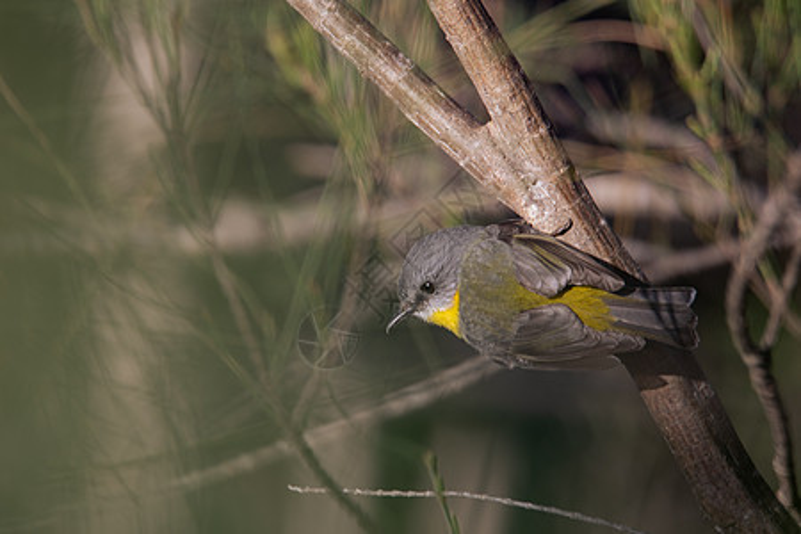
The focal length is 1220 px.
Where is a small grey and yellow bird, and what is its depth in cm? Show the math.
Position in the image: (536, 298)
Opposite edges: (401, 273), (693, 330)
Size in pixels = sqrt((693 - 401)**2 + (330 - 273)**2) = 298 px
True size ~ 12.3 cm
Depth = focal length * true size / size in pixels = 1220 * 12.3 / 298 = 50.4 cm
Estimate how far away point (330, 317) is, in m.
0.555
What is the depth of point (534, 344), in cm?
50.1
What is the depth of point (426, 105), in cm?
46.2
